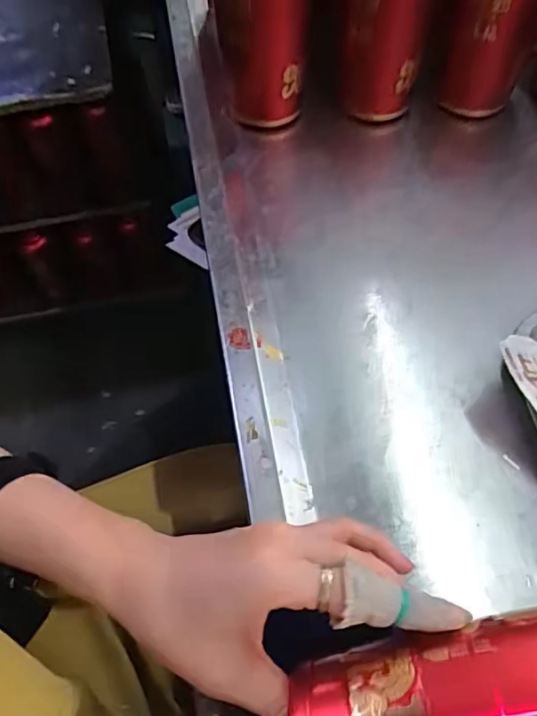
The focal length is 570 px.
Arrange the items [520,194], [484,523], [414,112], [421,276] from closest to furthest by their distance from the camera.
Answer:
[484,523]
[421,276]
[520,194]
[414,112]

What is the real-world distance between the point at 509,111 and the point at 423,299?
0.844 ft

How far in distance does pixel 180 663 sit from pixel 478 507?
228 millimetres

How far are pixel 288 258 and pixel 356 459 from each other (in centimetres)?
19.3

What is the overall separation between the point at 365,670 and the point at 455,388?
254mm

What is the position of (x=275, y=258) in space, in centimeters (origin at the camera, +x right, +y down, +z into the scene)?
(0.7, -7.7, 49.7)

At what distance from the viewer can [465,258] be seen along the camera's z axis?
48.8 cm

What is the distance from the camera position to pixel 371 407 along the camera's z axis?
16.23 inches

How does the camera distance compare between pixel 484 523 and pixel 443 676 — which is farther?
pixel 484 523

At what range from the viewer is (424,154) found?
568 millimetres

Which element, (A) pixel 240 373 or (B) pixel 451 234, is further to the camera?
(B) pixel 451 234

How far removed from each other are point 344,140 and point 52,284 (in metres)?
0.812

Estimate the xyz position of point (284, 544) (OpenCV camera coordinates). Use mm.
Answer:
(8, 84, 239)

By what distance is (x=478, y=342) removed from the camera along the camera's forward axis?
44.2 centimetres

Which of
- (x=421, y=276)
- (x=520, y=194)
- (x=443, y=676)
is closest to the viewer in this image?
(x=443, y=676)

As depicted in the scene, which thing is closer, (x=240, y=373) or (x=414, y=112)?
(x=240, y=373)

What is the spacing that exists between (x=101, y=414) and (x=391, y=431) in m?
0.934

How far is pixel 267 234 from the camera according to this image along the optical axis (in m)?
0.526

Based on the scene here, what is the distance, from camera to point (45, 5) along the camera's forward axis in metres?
1.064

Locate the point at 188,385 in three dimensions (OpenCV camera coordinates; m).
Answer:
(-0.172, 0.072, 1.259)

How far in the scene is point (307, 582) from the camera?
0.740 ft

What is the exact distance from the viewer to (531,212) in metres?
0.525

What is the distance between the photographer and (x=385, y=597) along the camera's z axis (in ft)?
0.736
